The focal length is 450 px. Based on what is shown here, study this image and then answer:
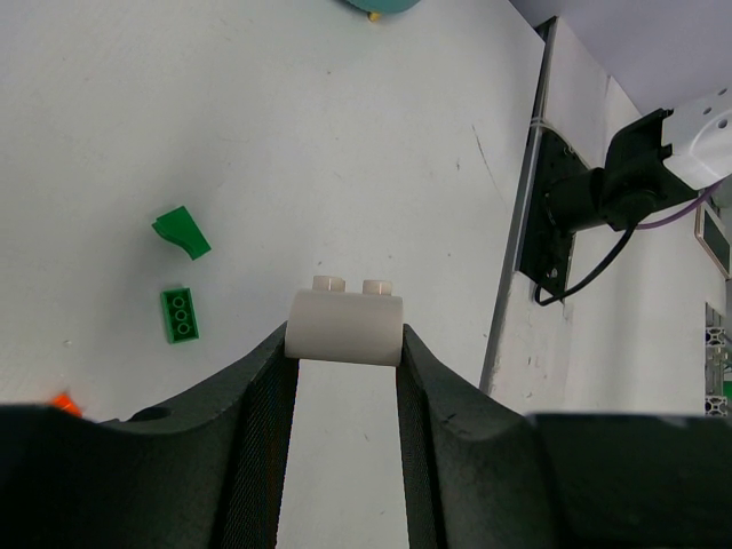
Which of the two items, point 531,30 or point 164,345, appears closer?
point 164,345

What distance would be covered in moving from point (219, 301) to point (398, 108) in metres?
0.245

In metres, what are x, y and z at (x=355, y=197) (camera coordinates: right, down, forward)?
(-0.008, -0.066, 0.368)

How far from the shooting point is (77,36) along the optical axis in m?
0.266

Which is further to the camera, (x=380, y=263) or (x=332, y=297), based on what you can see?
(x=380, y=263)

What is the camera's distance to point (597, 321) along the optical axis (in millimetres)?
568

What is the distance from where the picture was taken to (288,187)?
0.334 metres

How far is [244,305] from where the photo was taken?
301mm

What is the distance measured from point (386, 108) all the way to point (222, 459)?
1.254 ft

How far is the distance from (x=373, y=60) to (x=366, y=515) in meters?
0.381

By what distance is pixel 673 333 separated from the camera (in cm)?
69.5

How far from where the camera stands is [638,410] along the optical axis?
0.598 m

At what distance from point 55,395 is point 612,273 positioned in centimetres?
62.9

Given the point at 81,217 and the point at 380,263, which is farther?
the point at 380,263

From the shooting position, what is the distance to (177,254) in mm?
281

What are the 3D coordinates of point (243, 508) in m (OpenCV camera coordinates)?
(-0.022, 0.042, 0.081)

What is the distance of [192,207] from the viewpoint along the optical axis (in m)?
0.291
